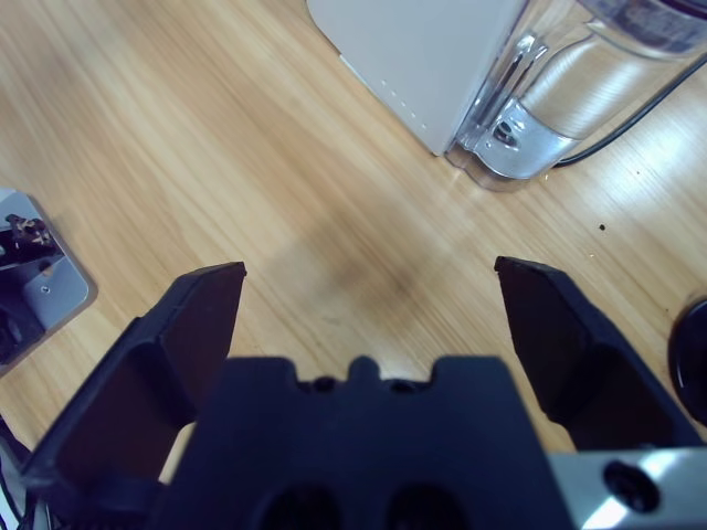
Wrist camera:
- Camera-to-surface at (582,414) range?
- 8.0 cm or so.
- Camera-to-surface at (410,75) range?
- 22.8 cm or so.
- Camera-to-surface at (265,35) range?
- 28.4 cm or so.
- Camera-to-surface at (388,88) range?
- 26.1 cm or so.
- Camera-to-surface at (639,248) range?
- 26.7 cm or so.
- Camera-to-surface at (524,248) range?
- 26.3 cm or so.
